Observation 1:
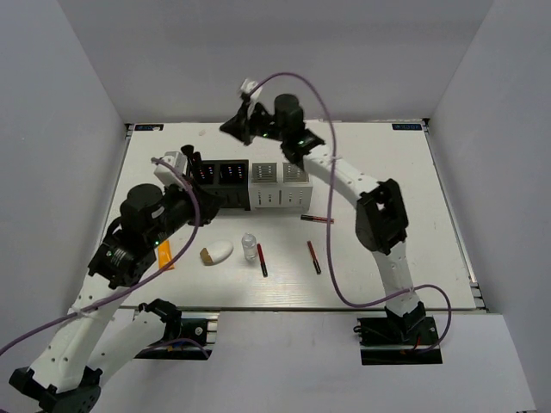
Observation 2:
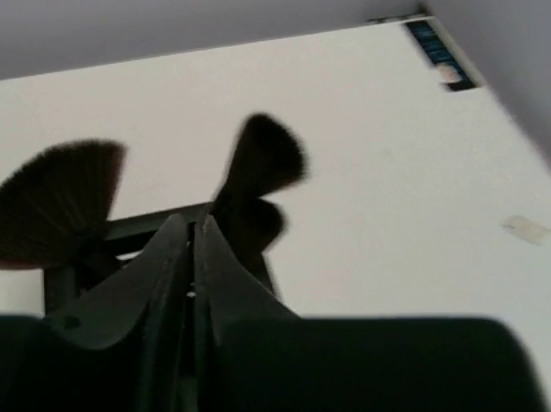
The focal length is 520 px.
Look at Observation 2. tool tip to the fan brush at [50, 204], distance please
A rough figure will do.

11 cm.

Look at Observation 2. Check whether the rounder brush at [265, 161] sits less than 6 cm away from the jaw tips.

No.

